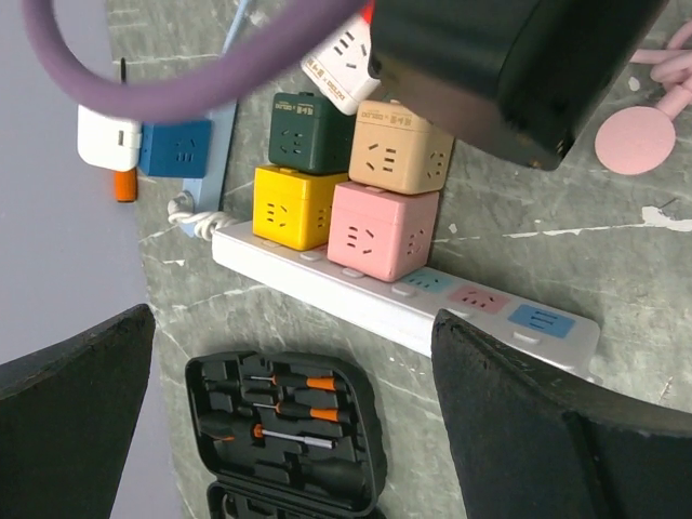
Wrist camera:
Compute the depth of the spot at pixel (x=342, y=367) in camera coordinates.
16.4 in.
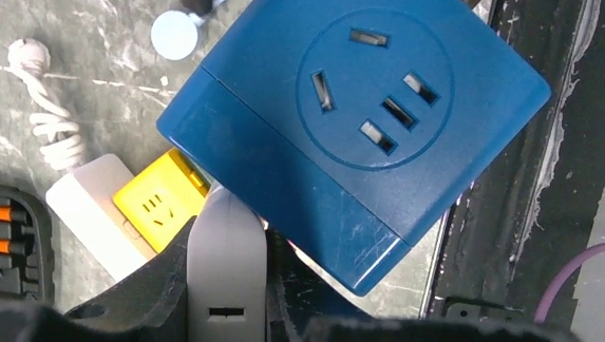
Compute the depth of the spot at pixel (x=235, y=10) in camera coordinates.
14.5 in.
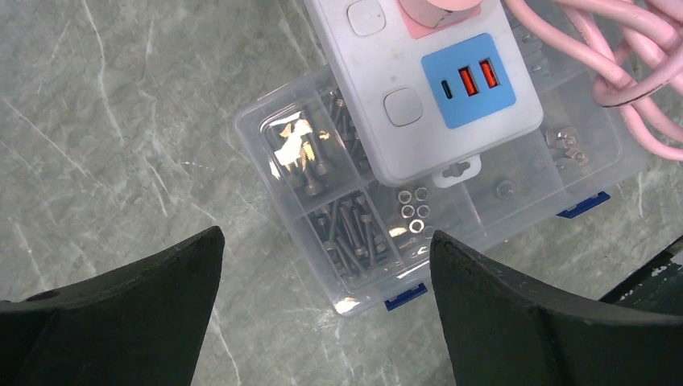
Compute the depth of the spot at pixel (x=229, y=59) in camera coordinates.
8.9 in.
